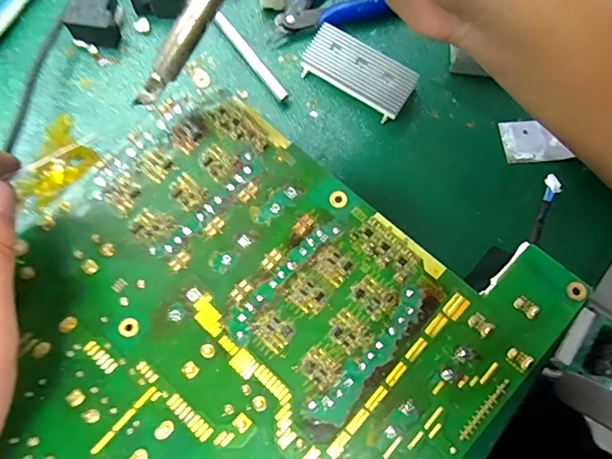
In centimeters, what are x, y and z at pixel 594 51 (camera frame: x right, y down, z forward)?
(12.5, -7.7, 19.4)

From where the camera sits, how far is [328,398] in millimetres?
176

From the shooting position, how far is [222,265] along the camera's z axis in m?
0.19

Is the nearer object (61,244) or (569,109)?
(61,244)

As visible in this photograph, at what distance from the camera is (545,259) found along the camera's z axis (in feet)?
0.60

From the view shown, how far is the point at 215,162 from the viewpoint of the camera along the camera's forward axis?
8.01 inches

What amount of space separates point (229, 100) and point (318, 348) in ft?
0.40

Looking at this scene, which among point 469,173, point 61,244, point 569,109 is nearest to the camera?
point 61,244

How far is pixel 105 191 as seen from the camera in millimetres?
202

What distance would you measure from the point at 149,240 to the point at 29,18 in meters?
0.21

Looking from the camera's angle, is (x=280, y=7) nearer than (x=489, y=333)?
No

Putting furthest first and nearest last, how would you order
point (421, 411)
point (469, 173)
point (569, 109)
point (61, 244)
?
1. point (469, 173)
2. point (569, 109)
3. point (61, 244)
4. point (421, 411)

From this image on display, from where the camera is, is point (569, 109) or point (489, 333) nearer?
point (489, 333)

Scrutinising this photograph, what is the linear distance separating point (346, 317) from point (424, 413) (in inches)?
1.83

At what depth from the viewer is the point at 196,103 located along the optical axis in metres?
0.21

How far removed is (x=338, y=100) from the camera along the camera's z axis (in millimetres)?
284

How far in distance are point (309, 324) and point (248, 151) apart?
3.24 inches

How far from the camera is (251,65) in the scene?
0.28 m

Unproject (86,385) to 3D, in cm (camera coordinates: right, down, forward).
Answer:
(-8.8, 6.2, 18.0)

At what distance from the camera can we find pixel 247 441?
0.567ft

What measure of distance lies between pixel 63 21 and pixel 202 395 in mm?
240

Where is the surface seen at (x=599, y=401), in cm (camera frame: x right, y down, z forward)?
(27.6, 16.1, 42.1)

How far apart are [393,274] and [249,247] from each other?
0.06 metres
